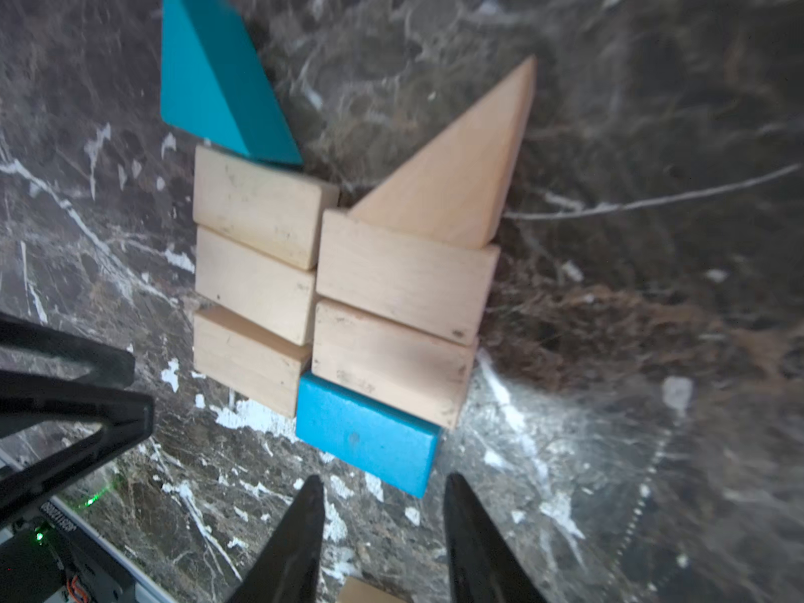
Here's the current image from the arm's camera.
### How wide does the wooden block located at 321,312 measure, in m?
About 0.030 metres across.

